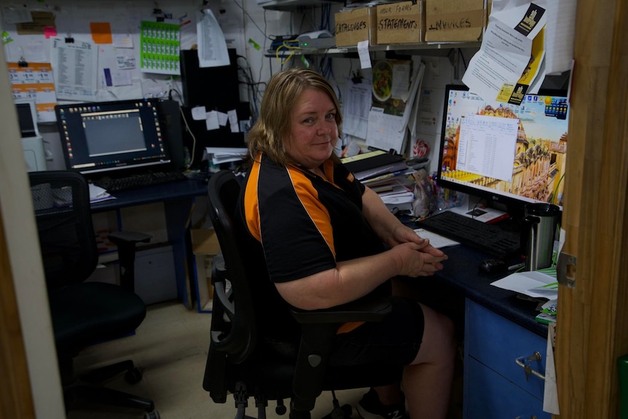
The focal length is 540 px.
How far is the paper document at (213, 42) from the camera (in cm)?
314.5
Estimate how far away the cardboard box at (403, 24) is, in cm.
196.0
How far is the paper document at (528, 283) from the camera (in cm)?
143.8
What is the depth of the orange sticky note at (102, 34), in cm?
293.4
